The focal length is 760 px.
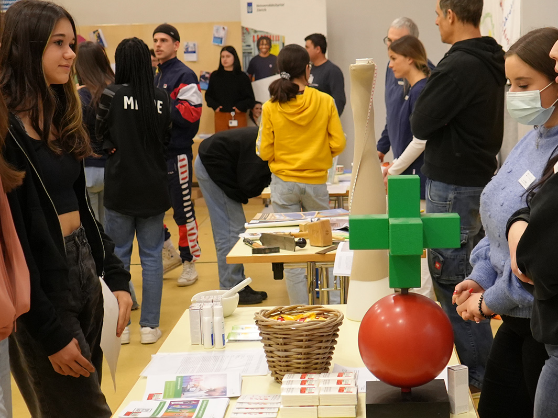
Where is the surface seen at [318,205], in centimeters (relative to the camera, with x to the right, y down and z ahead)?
(23, -2, 438)

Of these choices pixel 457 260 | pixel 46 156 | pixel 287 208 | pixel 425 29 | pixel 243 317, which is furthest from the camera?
pixel 425 29

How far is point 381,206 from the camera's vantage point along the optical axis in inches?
83.0

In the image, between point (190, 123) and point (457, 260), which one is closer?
point (457, 260)

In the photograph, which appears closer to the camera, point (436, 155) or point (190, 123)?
point (436, 155)

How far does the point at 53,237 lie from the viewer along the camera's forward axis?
6.12ft

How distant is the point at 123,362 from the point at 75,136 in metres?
2.37

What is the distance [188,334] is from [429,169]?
166 centimetres

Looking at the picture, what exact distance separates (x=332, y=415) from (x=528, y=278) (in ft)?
1.59

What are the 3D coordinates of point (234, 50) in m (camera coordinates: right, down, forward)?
(-0.51, -1.81, 8.72)

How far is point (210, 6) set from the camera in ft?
31.0

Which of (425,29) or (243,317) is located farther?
(425,29)

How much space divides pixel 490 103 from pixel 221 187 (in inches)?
74.0

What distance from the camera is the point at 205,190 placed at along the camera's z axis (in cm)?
470

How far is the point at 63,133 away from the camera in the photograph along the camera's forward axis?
6.47ft

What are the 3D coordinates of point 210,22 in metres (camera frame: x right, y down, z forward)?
(-0.82, -2.24, 9.19)

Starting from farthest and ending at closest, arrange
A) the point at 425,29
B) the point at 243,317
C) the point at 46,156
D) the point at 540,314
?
the point at 425,29
the point at 243,317
the point at 46,156
the point at 540,314

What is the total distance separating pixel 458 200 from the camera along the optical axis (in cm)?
333

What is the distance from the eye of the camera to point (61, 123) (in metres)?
1.98

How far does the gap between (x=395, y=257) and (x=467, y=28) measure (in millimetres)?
2167

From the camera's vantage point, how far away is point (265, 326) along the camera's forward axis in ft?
5.57

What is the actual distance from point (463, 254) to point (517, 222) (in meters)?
1.79

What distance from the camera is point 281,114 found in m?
4.21
